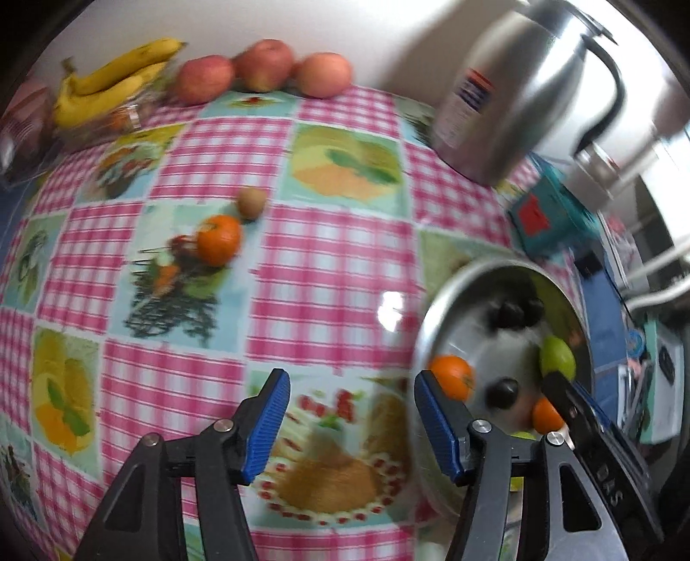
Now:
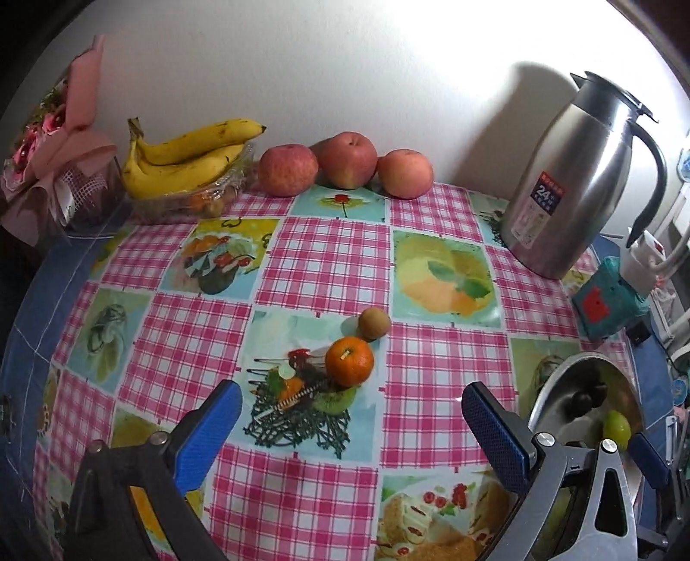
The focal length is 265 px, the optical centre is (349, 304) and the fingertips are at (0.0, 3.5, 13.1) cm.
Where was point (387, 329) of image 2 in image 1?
[265, 208]
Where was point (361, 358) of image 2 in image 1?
[225, 233]
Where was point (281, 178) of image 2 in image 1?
[193, 86]
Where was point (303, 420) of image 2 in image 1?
[174, 306]
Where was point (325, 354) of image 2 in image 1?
[197, 235]
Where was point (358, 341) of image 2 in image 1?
[228, 218]
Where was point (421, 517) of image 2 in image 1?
[297, 426]
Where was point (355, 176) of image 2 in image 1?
[268, 78]
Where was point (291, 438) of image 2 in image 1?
[163, 327]
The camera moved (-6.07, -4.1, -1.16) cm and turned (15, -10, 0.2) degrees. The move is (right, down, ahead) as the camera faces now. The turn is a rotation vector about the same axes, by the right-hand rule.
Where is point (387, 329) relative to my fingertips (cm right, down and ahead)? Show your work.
Same point in image 1: (265, 208)
Lens distortion: too large to triangulate
Estimated depth ≈ 21.2 cm
Right of the camera = (x - centre x) × depth / focal length = (387 - 349) × 21.2 / 265 = 3.0 cm
Down from the camera = (y - centre y) × depth / focal length = (329 - 304) × 21.2 / 265 = 2.0 cm
Offset = (right, down, depth) - fingertips = (3.0, 2.0, 21.2) - (0.0, 3.5, 13.1) = (3.0, -1.5, 8.1) cm
If I closed now, would that point be between the fingertips? no
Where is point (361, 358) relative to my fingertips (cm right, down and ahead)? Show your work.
Same point in image 1: (225, 233)
Lens distortion: too large to triangulate
Estimated depth ≈ 18.4 cm
Right of the camera = (x - centre x) × depth / focal length = (361 - 349) × 18.4 / 265 = 0.8 cm
Down from the camera = (y - centre y) × depth / focal length = (358 - 304) × 18.4 / 265 = 3.7 cm
Offset = (right, down, depth) - fingertips = (0.8, 3.7, 18.4) - (0.0, 3.5, 13.1) = (0.8, 0.2, 5.3) cm
If I closed now, would that point be between the fingertips? no
